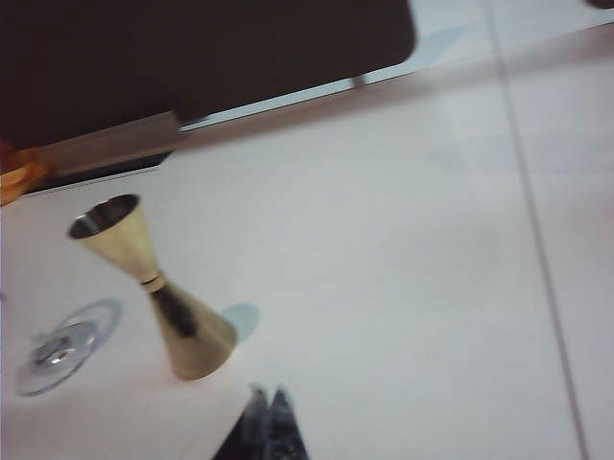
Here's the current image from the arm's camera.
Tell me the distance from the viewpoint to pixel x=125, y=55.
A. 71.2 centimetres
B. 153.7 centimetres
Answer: A. 71.2 centimetres
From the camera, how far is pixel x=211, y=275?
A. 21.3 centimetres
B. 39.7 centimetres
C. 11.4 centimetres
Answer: B. 39.7 centimetres
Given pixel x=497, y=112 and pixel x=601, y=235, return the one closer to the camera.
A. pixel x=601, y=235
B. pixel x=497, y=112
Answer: A. pixel x=601, y=235
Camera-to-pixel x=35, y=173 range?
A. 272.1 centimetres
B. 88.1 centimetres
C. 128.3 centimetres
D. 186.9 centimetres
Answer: B. 88.1 centimetres
